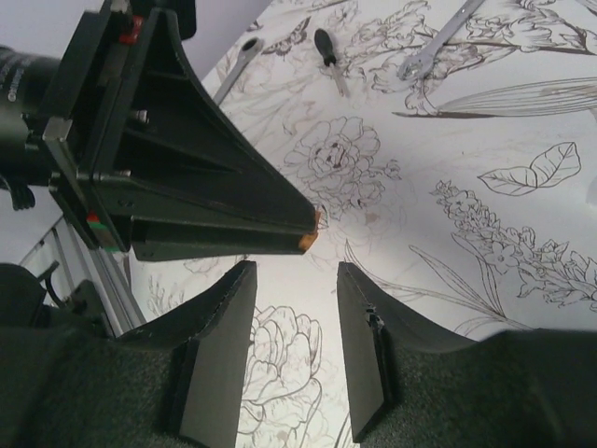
Weighing the spot at pixel [408, 33] against the spot at pixel [160, 178] for camera distance, the nearer is the spot at pixel [160, 178].
The offset in depth of the spot at pixel [60, 306] relative to the spot at pixel [407, 312] is 396 mm.
Looking through the camera, the spot at pixel [556, 30] is about 315 mm away.
When the spot at pixel [53, 133] and the spot at pixel [425, 301] are compared by camera distance, the farther is the spot at pixel [425, 301].
